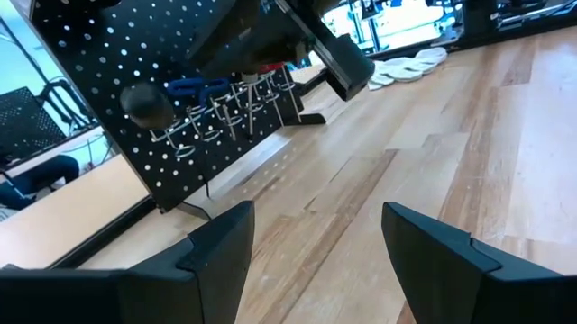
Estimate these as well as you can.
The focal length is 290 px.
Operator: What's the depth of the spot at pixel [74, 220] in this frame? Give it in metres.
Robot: 0.565 metres
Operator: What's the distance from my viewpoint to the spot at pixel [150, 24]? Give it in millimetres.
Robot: 355 millimetres
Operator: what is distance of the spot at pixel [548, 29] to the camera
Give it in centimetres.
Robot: 48.7 centimetres
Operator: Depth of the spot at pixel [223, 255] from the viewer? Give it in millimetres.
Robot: 73 millimetres
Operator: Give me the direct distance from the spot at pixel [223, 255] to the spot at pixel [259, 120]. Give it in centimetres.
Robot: 40.7 centimetres
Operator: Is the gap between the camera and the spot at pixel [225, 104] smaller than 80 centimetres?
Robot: yes
